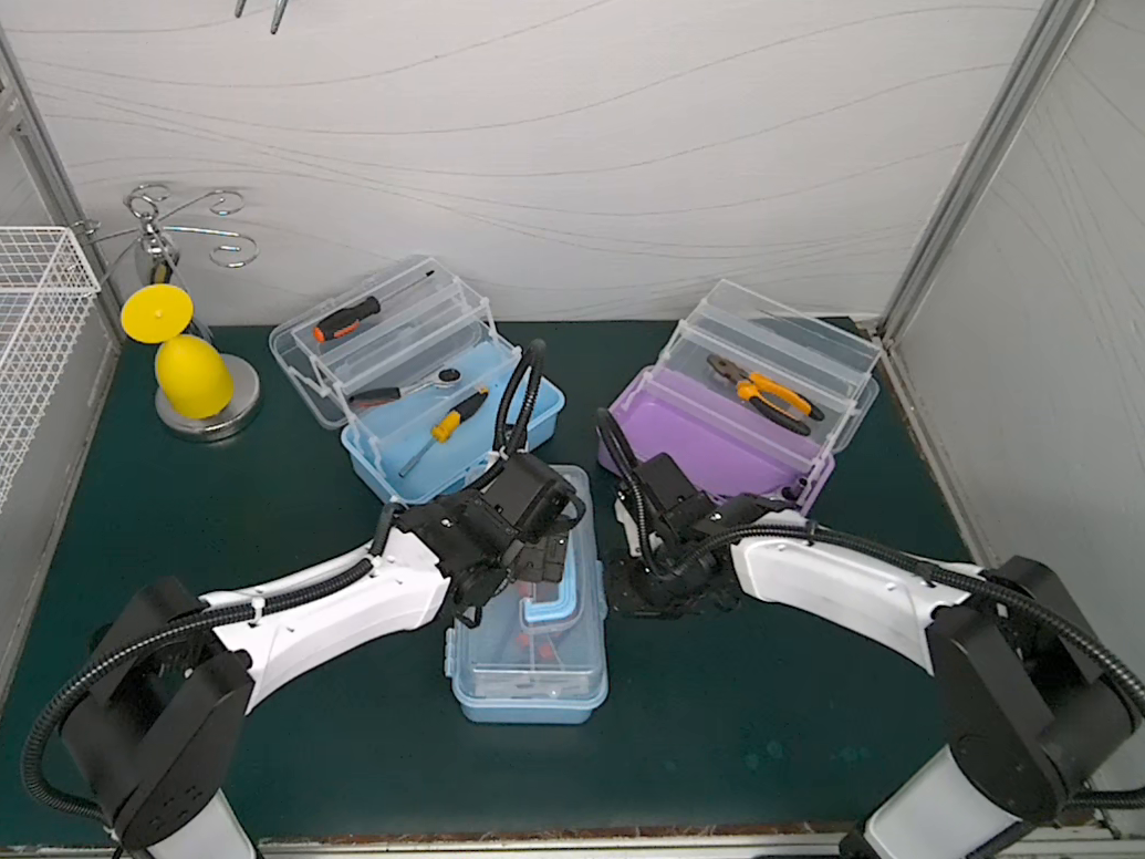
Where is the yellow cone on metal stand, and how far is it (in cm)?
(203, 392), 97.1 cm
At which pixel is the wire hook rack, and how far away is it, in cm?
(151, 234), 91.7 cm
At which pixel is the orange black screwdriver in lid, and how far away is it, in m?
(343, 323), 1.030 m
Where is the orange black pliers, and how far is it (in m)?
(776, 401), 1.066 m
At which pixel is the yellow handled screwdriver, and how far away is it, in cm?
(445, 428), 109.1 cm
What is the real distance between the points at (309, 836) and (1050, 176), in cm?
109.4
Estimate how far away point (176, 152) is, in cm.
102.8
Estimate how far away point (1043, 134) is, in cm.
96.1
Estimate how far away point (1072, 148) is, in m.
0.92
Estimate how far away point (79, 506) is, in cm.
103.7
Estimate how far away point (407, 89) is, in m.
0.96
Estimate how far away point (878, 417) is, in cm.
107.8
